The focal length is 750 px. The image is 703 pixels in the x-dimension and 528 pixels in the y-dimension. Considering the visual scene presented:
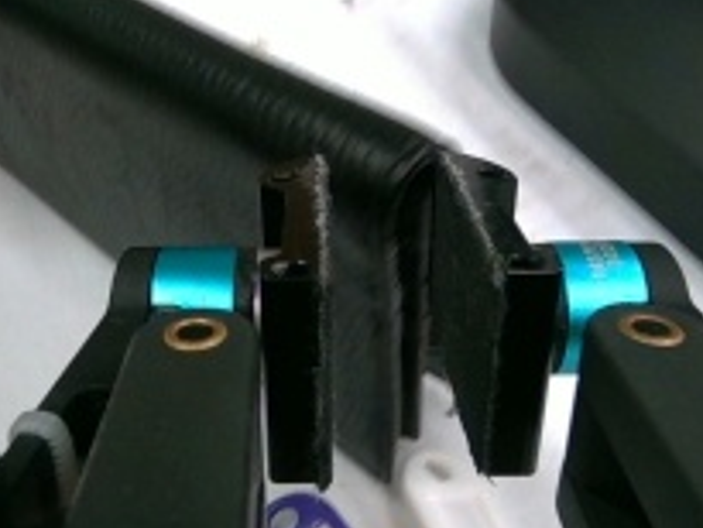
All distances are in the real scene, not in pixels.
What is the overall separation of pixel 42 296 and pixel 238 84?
118 millimetres

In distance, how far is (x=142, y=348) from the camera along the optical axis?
70 mm

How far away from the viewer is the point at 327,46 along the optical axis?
30.6 centimetres

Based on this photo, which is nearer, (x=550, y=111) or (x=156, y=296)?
(x=156, y=296)

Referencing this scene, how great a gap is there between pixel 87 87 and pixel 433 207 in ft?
0.28

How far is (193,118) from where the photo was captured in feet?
0.46

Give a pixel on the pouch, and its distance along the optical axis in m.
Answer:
(159, 70), 0.144 m

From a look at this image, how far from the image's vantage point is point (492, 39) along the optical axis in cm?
28.9

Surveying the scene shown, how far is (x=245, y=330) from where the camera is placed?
73 millimetres

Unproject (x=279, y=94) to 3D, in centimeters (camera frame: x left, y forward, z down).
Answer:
(1.3, 13.2, -3.0)

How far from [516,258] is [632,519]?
0.03 meters

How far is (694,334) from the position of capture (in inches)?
2.96

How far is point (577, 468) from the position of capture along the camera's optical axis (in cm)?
8.3

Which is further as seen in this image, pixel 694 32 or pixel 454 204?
pixel 694 32

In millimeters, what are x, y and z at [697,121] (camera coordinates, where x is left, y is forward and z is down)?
(-121, 266, -50)

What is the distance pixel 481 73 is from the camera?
0.953 ft

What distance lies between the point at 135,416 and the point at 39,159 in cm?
17.6

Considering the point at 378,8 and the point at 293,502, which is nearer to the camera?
the point at 293,502
